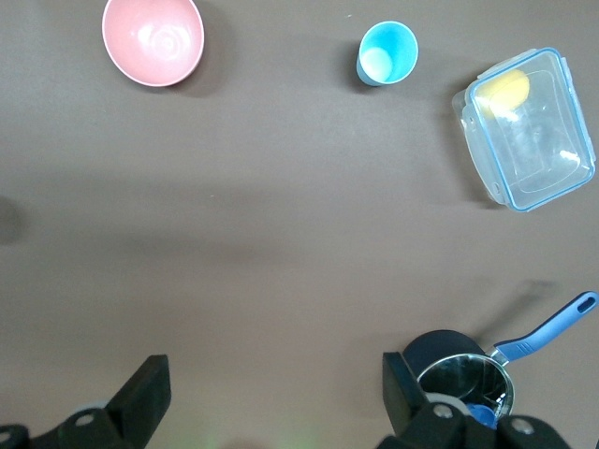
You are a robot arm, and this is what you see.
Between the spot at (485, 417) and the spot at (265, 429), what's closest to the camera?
the spot at (485, 417)
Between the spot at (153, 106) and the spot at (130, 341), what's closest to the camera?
the spot at (153, 106)
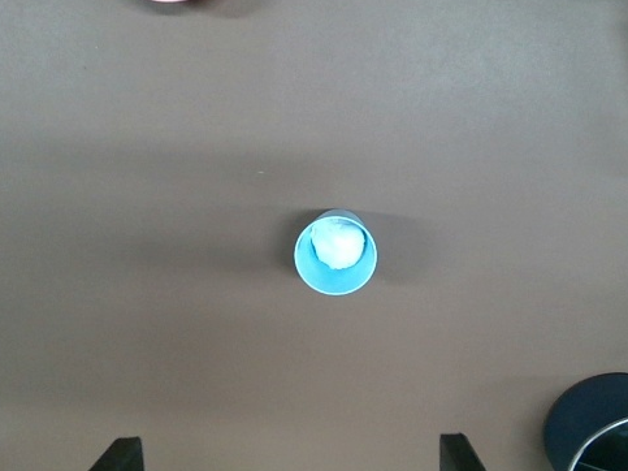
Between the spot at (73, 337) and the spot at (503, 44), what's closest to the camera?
the spot at (503, 44)
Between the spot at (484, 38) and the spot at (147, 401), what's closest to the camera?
the spot at (484, 38)
